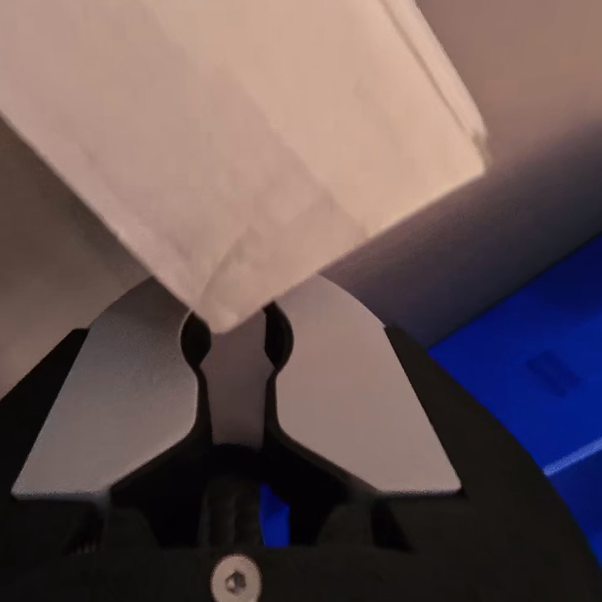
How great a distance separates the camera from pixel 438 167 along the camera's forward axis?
64 millimetres

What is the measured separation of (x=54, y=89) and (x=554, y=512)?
0.093 m

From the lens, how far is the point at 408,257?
22.9cm

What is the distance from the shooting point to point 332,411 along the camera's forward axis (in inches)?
3.11

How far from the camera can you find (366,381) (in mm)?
86

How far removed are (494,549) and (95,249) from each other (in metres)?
0.207

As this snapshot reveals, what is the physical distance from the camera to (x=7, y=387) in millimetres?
239

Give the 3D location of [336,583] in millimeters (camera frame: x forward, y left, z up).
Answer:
(53, -4, -33)

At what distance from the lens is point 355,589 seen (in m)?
0.053

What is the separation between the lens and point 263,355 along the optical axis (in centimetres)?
24.6

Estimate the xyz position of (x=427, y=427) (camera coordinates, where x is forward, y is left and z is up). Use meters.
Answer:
(0.078, -0.021, -0.021)

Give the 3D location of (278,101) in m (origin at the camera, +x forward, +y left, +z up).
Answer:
(0.060, 0.004, 0.028)

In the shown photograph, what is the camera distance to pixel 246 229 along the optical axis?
0.068 m

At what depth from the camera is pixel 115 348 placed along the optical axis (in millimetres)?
87
